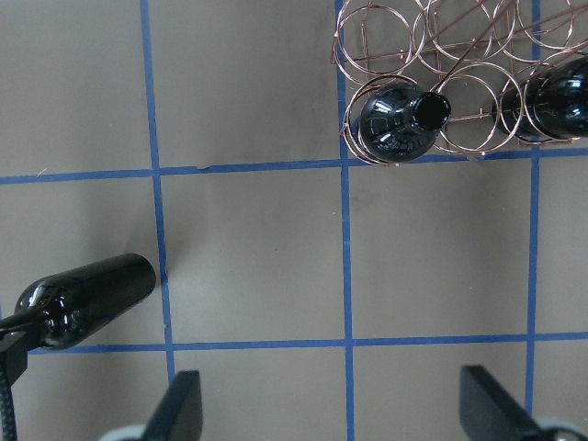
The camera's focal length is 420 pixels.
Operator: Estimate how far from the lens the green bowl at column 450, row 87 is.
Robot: green bowl not found
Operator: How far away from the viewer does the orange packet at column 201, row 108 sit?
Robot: not in frame
Operator: What distance separates pixel column 279, row 117 from pixel column 401, row 202?
Robot: 189 mm
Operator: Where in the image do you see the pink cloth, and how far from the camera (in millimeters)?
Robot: pink cloth not found
Operator: basket visible? (yes/no)
Robot: yes
